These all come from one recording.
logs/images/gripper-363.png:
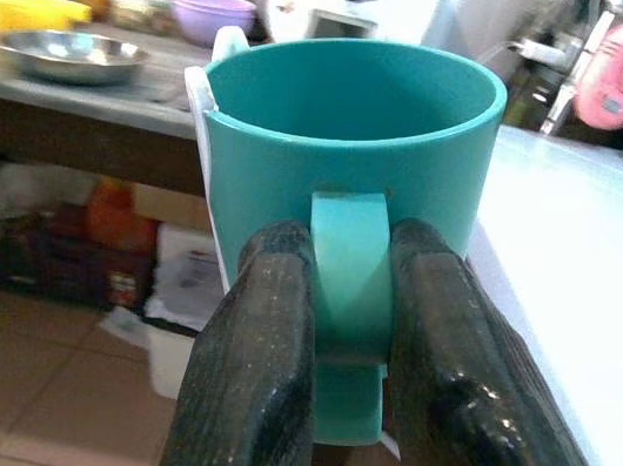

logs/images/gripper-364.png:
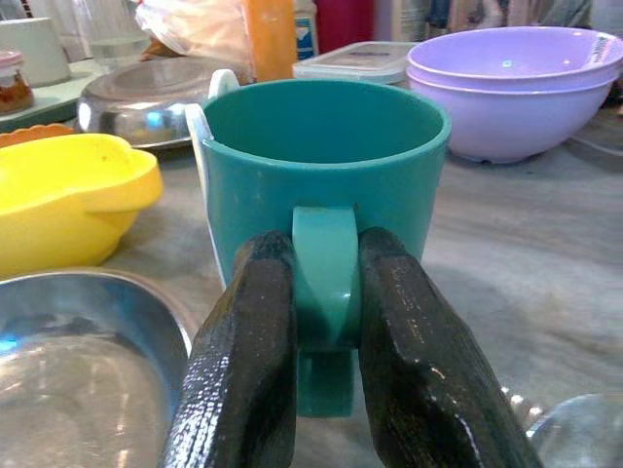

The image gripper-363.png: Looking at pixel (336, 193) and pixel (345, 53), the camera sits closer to pixel (336, 193).
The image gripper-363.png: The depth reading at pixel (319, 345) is 8.0 cm.
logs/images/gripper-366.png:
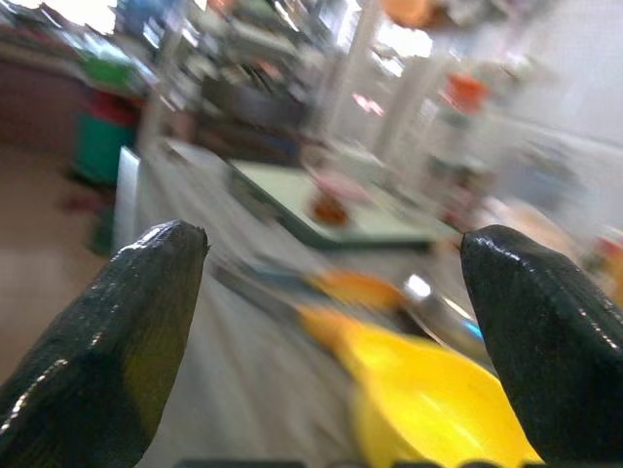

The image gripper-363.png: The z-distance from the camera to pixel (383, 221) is 8.6 cm.
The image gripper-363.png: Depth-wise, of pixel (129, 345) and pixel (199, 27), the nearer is pixel (199, 27).
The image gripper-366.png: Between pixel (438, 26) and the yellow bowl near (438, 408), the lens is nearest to the yellow bowl near (438, 408).
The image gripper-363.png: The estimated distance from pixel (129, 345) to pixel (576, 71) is 110.5 cm.
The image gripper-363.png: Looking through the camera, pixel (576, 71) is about 73.3 cm away.
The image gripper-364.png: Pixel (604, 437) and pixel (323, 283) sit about 10.6 cm from each other.
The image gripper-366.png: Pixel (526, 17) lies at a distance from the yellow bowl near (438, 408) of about 87.7 cm.
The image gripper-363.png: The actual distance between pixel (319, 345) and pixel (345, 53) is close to 9.6 cm.
